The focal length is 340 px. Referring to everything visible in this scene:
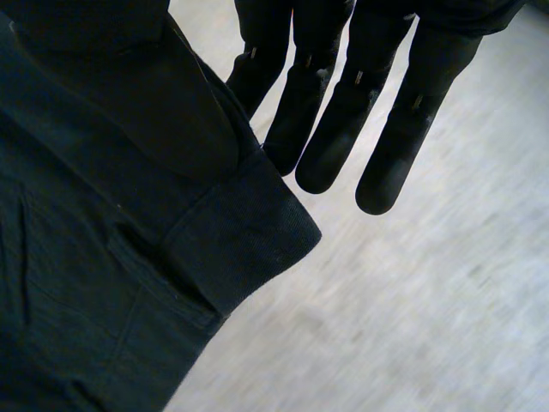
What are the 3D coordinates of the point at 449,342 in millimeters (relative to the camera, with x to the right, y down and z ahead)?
(267, 209, 501)

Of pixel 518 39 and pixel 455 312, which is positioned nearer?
pixel 455 312

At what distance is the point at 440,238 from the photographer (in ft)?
1.814

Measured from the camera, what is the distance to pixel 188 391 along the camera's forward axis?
0.448 metres

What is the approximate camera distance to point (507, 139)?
0.611 metres

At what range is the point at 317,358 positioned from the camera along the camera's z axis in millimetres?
481

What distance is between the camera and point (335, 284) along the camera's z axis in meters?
0.518

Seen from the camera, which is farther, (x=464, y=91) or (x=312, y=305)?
(x=464, y=91)

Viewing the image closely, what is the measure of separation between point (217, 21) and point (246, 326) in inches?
22.43

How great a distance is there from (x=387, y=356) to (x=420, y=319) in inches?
3.03

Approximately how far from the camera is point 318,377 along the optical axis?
1.548ft

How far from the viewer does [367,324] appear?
1.647 feet

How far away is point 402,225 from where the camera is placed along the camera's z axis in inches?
21.92

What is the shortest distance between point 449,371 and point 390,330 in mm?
99

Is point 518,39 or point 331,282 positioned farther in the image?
point 518,39

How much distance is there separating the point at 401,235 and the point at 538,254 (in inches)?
8.83

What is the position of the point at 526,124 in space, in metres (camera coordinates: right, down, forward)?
(0.472, -0.147, 0.620)

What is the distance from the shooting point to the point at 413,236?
552mm

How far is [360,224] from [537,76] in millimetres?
474

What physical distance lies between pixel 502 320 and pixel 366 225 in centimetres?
24.8

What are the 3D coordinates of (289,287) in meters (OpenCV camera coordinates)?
(0.027, 0.127, 0.512)
